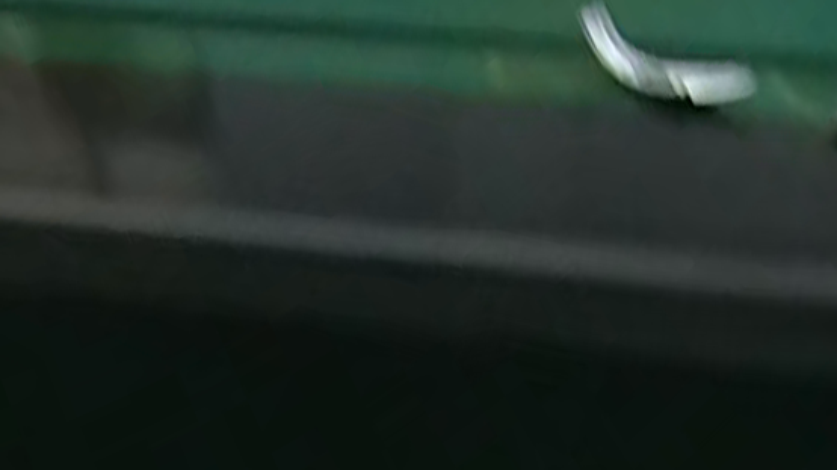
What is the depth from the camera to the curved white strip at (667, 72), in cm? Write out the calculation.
Edge pixels: (578, 11), (756, 90)
True span across the line of sight ≈ 18.7 cm
Apparent span = √((756 - 578)² + (90 - 11)²) = 195 px
Focal length ≈ 1020 px
Depth = focal length · true span / apparent span = 1020 · 18.7 / 195 = 97.8 cm
